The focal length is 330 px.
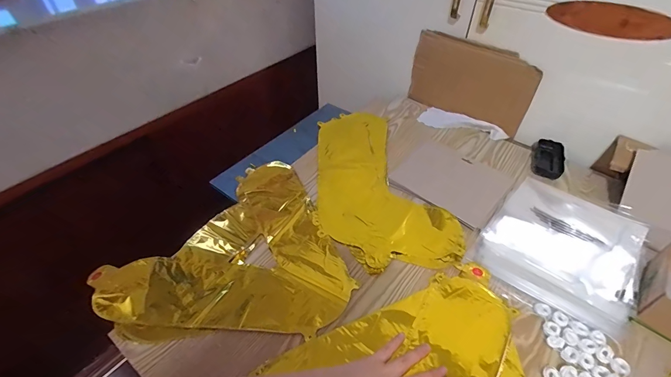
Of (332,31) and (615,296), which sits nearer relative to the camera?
(615,296)

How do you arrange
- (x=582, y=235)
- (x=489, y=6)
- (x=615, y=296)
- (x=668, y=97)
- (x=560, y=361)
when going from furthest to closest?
1. (x=668, y=97)
2. (x=489, y=6)
3. (x=582, y=235)
4. (x=615, y=296)
5. (x=560, y=361)

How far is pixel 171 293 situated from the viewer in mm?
509

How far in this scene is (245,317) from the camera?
483mm

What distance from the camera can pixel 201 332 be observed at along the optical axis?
471 millimetres

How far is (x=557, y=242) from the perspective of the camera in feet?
1.85

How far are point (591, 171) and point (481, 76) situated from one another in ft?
1.01

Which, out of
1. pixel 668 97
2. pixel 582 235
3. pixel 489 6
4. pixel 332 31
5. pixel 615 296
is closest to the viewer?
pixel 615 296

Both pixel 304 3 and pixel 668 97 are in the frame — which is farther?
pixel 304 3

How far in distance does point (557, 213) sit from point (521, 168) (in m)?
0.14

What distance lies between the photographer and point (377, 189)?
26.52 inches

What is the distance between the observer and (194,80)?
964mm

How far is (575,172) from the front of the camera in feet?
2.34

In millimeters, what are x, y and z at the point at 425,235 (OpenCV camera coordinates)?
(157, 82, 582)

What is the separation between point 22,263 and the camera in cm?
86.4

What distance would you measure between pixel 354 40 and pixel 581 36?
0.65 metres

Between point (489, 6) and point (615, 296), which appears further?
point (489, 6)

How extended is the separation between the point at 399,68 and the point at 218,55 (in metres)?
0.66

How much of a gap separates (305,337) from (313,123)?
0.55 m

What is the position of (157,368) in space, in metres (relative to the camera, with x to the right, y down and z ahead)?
(-0.234, 0.237, 0.441)

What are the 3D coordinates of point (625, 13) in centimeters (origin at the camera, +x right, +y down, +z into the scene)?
(46.6, -28.2, 53.8)

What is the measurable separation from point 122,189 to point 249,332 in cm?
64.8

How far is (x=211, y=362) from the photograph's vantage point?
0.45m
